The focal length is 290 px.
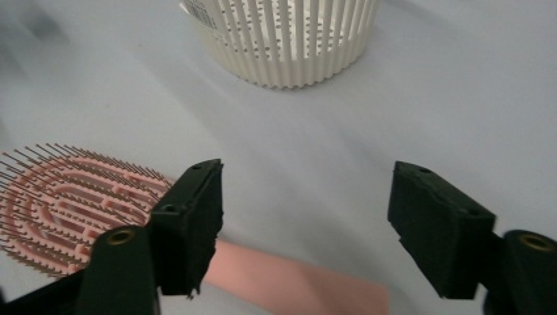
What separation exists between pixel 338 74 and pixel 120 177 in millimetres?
166

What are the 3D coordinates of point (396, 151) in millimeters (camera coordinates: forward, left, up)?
(179, -74, 4)

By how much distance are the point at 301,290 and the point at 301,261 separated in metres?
0.027

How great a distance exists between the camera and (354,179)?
17.4 cm

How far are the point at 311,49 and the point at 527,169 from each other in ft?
0.475

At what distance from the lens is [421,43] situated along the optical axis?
0.217 m

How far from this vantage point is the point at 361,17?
6.82 inches

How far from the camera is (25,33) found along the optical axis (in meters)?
0.279

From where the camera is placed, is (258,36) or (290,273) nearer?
(290,273)

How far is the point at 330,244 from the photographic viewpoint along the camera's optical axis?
0.158 meters

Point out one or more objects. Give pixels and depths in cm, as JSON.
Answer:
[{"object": "pink handle", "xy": [296, 281], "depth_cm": 13.1}]

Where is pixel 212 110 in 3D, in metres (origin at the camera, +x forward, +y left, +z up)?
(0.209, 0.048, 0.034)

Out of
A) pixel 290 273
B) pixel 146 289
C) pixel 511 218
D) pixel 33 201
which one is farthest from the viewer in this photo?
pixel 33 201

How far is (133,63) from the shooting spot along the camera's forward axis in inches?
9.50

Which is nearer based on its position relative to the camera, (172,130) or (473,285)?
(473,285)

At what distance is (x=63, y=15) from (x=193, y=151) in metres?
0.231

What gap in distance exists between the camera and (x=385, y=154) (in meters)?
0.179

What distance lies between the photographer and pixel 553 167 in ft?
0.537
